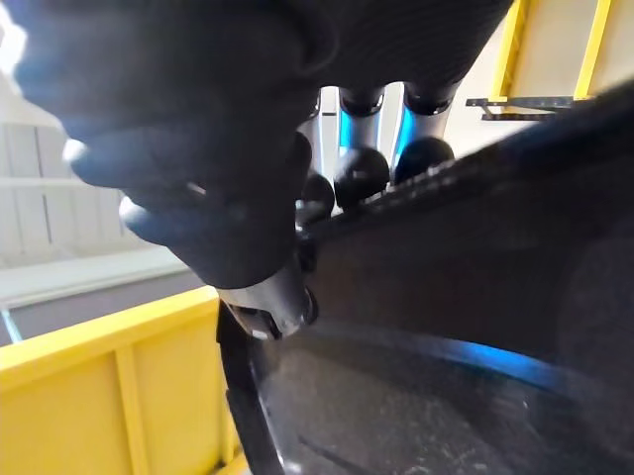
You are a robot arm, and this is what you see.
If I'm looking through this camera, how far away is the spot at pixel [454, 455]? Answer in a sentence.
The spot at pixel [454, 455] appears at a camera distance of 12.7 centimetres.
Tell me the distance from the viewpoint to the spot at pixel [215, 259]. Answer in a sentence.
From the viewpoint of this photo, the spot at pixel [215, 259] is 7.2 centimetres away.
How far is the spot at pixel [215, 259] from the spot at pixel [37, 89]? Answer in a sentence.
A string stretched from the spot at pixel [215, 259] to the spot at pixel [37, 89] would measure 4.3 centimetres.
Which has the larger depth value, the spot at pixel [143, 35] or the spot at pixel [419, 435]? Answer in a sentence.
When the spot at pixel [143, 35] and the spot at pixel [419, 435] are compared by camera distance, the farther is the spot at pixel [419, 435].
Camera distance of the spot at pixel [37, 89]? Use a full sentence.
The camera's distance to the spot at pixel [37, 89] comes out to 4.2 centimetres.
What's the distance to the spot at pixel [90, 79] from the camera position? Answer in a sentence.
The camera sees the spot at pixel [90, 79] at a depth of 3.9 centimetres.
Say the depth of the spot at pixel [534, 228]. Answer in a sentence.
From where the picture was taken, the spot at pixel [534, 228] is about 8.9 centimetres away.
